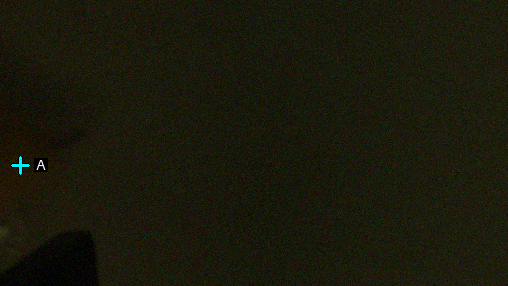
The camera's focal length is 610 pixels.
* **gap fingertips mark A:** 294 mm.
